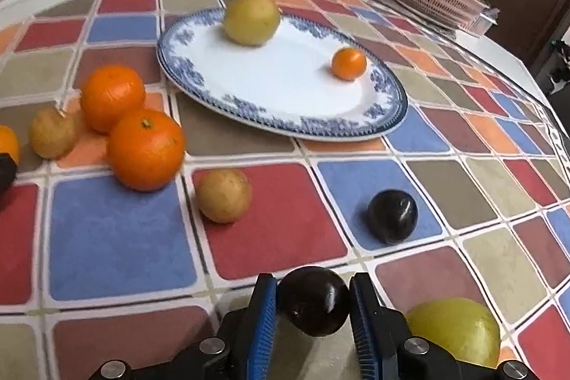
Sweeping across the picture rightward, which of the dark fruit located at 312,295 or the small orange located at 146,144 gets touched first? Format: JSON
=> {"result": "the small orange"}
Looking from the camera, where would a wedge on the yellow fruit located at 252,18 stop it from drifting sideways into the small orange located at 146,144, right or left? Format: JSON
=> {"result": "left"}
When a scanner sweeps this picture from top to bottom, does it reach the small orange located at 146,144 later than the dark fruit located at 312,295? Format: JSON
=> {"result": "no"}
